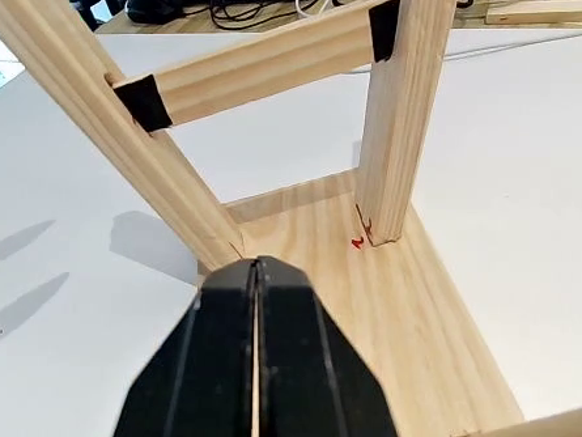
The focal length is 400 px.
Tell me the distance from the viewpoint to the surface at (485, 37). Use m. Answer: Looks like 0.341 m.
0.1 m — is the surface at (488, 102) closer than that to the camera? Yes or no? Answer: no
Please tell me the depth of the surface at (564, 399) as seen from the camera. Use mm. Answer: Roughly 169 mm from the viewpoint.
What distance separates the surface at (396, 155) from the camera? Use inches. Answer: Approximately 7.4 in.
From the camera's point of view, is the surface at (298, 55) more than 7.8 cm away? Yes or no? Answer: yes
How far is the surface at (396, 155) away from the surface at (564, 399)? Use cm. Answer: About 12.4 cm apart.
